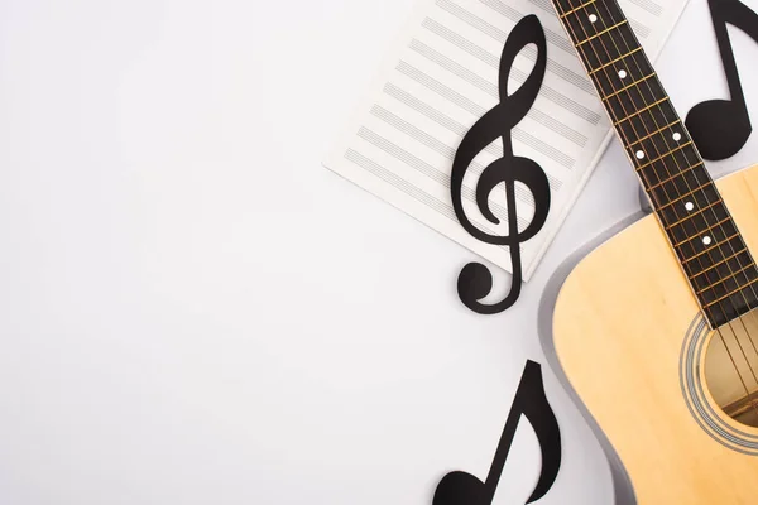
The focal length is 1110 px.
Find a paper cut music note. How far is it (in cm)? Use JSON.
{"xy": [502, 172], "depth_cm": 104.5}
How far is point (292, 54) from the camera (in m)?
1.039
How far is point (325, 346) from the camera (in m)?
1.056
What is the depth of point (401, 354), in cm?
105.7
